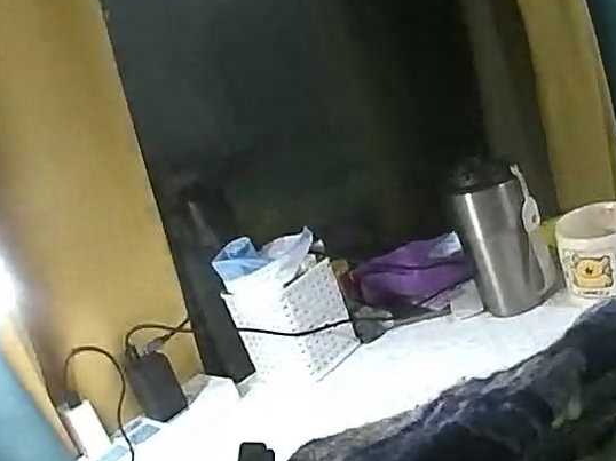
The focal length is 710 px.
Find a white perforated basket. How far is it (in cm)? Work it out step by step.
Pixel: (306, 301)
Opposite edges: (243, 342), (345, 306)
Apparent span = sqrt((345 - 243)^2 + (342 - 306)^2) = 108 px
Actual span ≈ 12.0 cm
Depth = focal length * actual span / apparent span = 710 * 12.0 / 108 = 78.9 cm
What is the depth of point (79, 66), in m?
0.641
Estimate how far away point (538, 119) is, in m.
1.019
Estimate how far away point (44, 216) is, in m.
0.665
